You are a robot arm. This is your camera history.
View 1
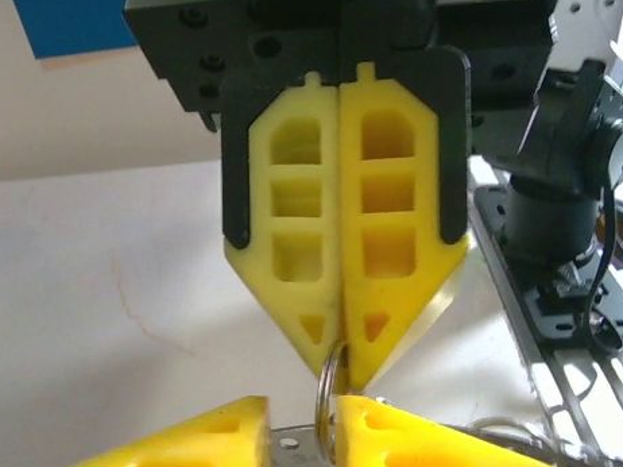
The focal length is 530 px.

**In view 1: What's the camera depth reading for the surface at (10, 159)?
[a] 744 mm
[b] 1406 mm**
[a]

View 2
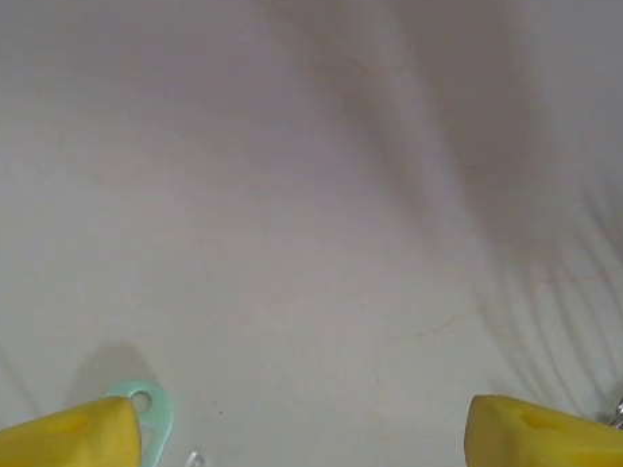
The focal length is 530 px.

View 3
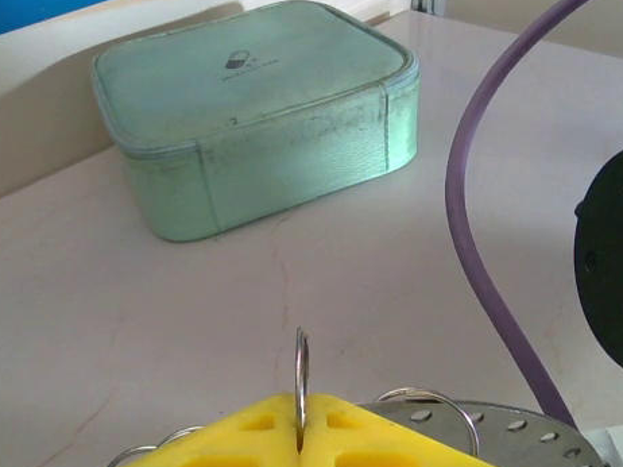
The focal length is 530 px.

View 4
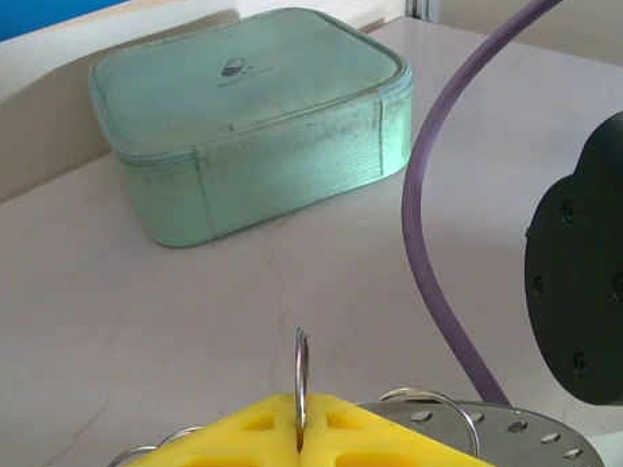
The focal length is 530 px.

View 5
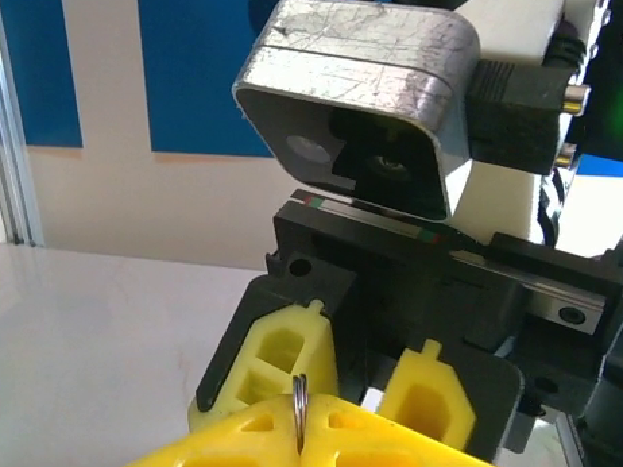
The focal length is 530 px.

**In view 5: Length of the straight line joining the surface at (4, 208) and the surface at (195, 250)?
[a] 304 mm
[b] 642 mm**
[a]

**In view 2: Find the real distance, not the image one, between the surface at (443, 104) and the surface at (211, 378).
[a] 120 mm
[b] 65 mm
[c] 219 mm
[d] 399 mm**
[a]

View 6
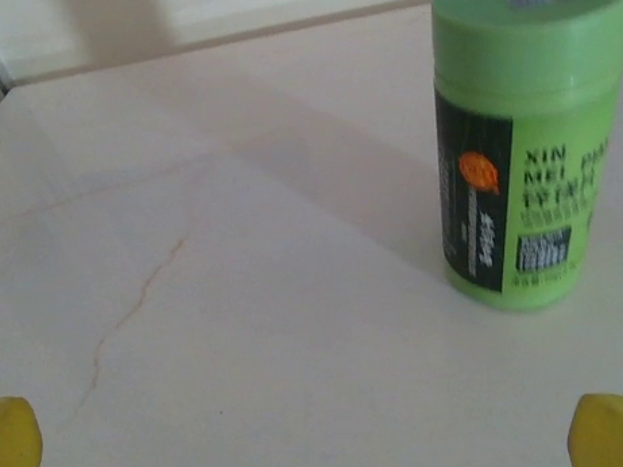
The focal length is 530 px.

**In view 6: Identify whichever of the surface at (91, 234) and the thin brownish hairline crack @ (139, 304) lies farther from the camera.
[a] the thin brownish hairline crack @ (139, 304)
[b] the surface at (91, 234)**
[b]

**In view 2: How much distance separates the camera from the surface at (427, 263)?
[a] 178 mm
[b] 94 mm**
[a]

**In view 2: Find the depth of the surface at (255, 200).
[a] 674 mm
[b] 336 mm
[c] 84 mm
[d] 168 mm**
[d]

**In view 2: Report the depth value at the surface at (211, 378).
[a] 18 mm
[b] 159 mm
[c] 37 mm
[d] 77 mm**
[b]

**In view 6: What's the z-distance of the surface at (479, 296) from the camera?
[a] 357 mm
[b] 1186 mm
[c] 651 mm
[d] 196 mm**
[d]

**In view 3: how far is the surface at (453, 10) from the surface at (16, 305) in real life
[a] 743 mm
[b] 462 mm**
[a]

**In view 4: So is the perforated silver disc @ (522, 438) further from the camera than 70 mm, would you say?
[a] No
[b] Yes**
[b]

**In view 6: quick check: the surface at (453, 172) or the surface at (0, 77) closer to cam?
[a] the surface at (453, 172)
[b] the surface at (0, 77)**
[a]

